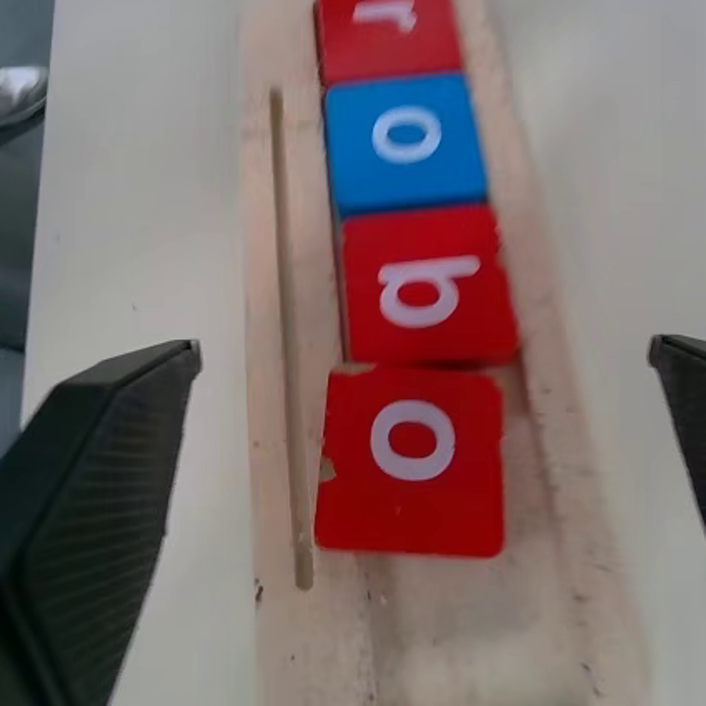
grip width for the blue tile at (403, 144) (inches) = 1.2
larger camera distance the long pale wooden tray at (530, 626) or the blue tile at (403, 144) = blue tile
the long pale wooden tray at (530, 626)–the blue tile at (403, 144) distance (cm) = 9.3
